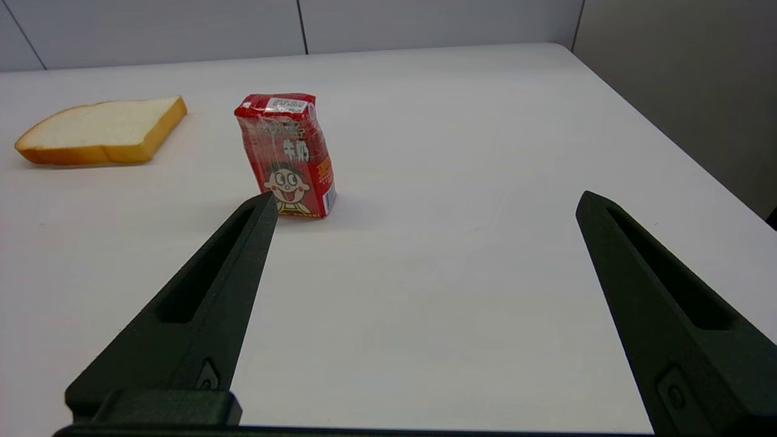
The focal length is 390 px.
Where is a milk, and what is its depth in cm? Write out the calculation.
Position in the image: (286, 154)
Opposite edges: (272, 94), (302, 216)
Size in pixels = √((302 - 272)² + (216 - 94)²) = 126 px
True size ≈ 8.6 cm
Depth = focal length × true size / size in pixels = 390 × 8.6 / 126 = 26.6 cm
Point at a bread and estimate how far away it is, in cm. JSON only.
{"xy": [103, 130], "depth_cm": 38.2}
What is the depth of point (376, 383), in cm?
18.7
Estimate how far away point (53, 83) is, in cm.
55.9
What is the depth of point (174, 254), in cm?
26.7
